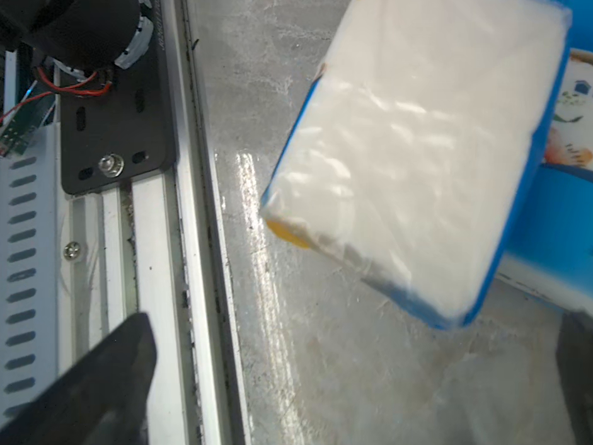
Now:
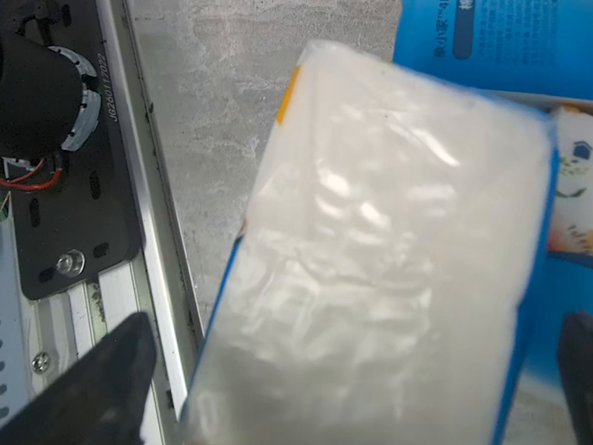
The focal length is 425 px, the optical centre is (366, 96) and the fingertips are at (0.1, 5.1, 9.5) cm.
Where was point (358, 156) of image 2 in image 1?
[418, 24]
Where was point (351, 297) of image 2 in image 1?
[406, 118]
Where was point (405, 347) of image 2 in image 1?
[445, 155]
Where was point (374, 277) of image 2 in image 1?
[424, 106]
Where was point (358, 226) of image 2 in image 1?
[415, 71]
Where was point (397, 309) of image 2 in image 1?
[441, 129]
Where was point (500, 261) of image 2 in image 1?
[522, 103]
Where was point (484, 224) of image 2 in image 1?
[511, 76]
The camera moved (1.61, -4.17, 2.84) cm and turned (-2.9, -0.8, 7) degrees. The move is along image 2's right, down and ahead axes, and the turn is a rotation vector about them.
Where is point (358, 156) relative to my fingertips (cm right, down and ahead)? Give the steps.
Match in image 1: (418, 24)
Lens distortion: small
Corrected for the turn = (418, 24) rotated by (2.9, 0.8, -7) degrees = (414, -5)
Disparity in y = -5 − 156 = -161 px
Pixels from centre = -5 − 96 = -101 px
Depth = (focal length × move down − pixels from centre × move ahead) ÷ disparity = (425 × (-4.17) − (-101) × 2.84) ÷ (-161) = (-1772.25 − (-286.84)) ÷ (-161) = -1485.41 ÷ (-161) = 9.2 cm
Right of the camera = (x − centre x) × depth ÷ focal length = (358 − 366) × 9.2 ÷ 425 = -0.2 cm
Down from the camera = (y − centre y) × depth ÷ focal length = (156 − 96) × 9.2 ÷ 425 = 1.3 cm
Offset = (right, down, depth) − fingertips = (-0.2, 1.3, 9.2) − (0.1, 5.1, 9.5) = (-0.3, -3.8, -0.3) cm
Between the fingers? no
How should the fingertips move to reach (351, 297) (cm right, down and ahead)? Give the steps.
Match in image 1: (406, 118)
Lens distortion: small
Corrected for the turn = (406, 118) rotated by (2.9, 0.8, -7) degrees = (413, 91)
Disparity in y = 91 − 297 = -206 px
Pixels from centre = 91 − 96 = -5 px
Depth = (focal length × move down − pixels from centre × move ahead) ÷ disparity = (425 × (-4.17) − (-5) × 2.84) ÷ (-206) = (-1772.25 − (-14.2)) ÷ (-206) = -1758.05 ÷ (-206) = 8.5 cm
Right of the camera ≈ -0.3 cm
Down from the camera ≈ 3.8 cm
Offset = (right, down, depth) − fingertips = (-0.3, 3.8, 8.5) − (0.1, 5.1, 9.5) = (-0.4, -1.3, -1.0) cm
Between the fingers? maybe
